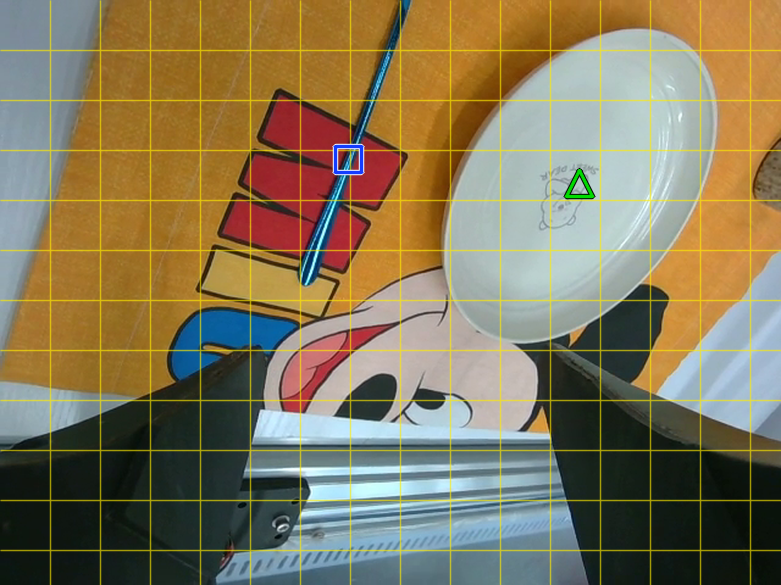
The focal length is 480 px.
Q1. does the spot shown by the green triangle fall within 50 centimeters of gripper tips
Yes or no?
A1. Yes

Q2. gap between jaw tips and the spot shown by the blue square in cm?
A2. About 12.4 centimeters straight-line.

